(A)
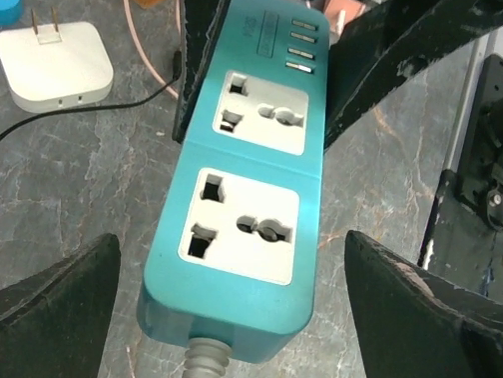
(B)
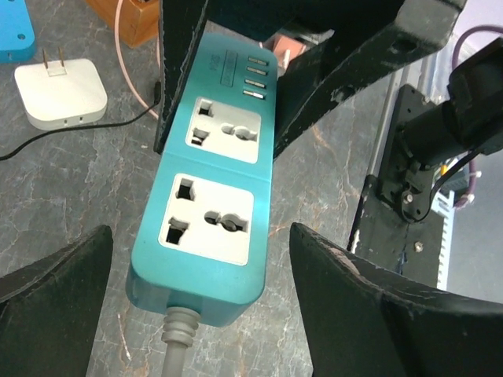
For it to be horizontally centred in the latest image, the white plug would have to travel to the right.
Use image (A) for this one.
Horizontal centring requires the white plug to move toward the right.
